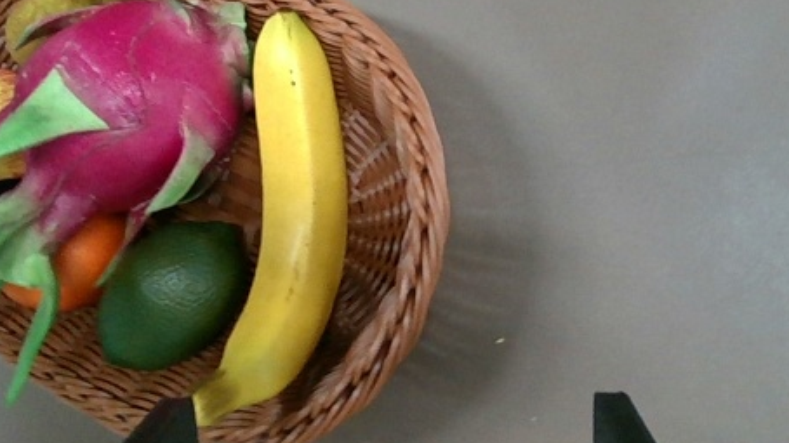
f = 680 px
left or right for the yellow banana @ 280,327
left

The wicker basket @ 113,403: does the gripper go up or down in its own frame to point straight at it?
down

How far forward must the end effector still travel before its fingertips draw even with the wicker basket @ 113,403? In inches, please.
6.5 inches

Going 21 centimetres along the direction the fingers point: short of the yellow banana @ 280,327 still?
nope

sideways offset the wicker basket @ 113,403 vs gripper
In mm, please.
left: 152 millimetres

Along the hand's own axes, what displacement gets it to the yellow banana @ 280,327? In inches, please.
left: 2.5 inches, then down: 1.3 inches, then forward: 5.8 inches

